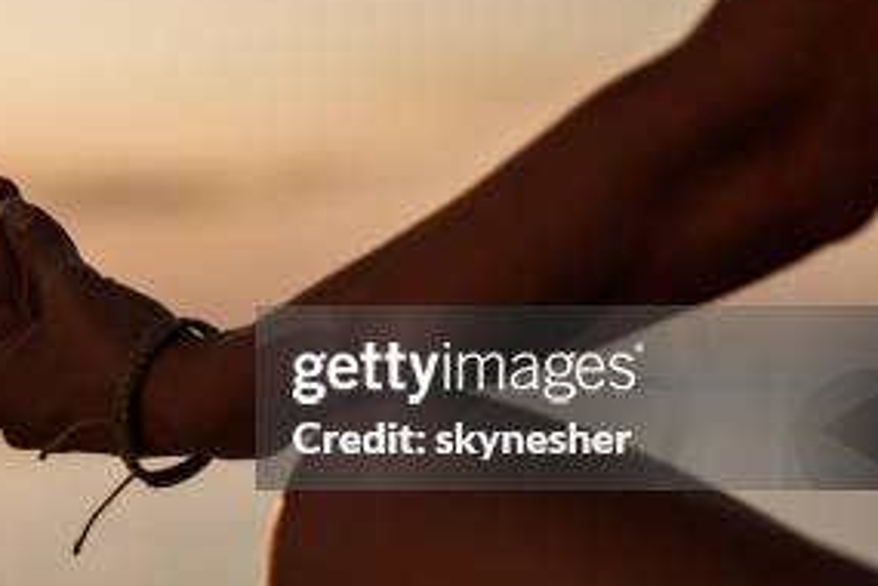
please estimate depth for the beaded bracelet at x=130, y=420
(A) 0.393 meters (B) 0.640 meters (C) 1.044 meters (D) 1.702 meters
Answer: C
